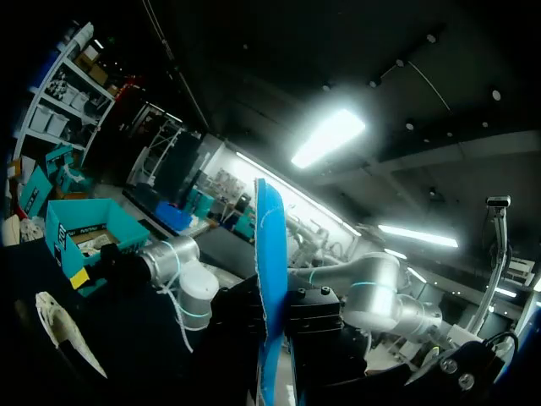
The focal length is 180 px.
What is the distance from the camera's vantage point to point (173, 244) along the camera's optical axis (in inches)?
15.32

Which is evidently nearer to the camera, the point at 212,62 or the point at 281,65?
the point at 281,65

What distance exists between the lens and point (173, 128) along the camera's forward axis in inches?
136.75

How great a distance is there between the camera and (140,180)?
10.078 ft

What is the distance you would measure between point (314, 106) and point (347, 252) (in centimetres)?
488.6

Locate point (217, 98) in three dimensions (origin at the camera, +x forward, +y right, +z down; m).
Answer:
(3.886, -1.523, -2.893)

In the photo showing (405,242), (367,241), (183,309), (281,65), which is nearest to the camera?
(183,309)

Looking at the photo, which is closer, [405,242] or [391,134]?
[391,134]

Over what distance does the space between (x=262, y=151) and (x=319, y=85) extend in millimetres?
3857

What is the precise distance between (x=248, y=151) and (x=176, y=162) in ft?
14.688

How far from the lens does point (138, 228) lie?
1.963ft

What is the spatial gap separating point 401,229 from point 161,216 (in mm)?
4318

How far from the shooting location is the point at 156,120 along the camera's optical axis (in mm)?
3344

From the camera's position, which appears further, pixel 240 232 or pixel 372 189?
pixel 372 189

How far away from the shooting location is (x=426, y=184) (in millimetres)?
2375

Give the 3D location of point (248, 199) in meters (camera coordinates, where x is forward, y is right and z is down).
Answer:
(5.874, -0.879, -0.308)

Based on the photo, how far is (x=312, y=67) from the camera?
183.2 centimetres

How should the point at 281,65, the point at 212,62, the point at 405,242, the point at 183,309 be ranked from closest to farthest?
1. the point at 183,309
2. the point at 281,65
3. the point at 212,62
4. the point at 405,242

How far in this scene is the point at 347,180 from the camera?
4.177 meters

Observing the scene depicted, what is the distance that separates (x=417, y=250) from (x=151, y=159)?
8.186 m

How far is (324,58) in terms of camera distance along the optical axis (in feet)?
5.235

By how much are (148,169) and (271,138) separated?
3.308 meters

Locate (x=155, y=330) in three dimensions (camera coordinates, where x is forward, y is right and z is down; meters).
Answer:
(0.360, -0.369, 0.375)
